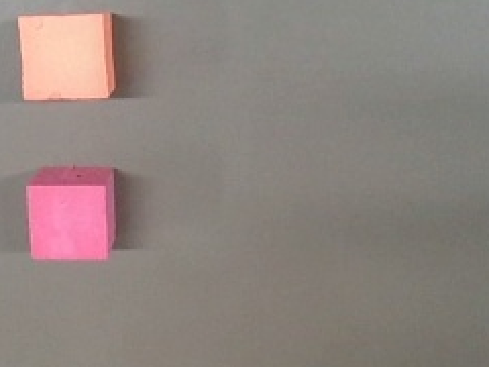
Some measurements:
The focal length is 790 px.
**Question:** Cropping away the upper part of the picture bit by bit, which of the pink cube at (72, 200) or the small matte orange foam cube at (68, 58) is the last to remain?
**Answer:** The pink cube.

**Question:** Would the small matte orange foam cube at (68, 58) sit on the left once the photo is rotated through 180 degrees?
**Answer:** No.

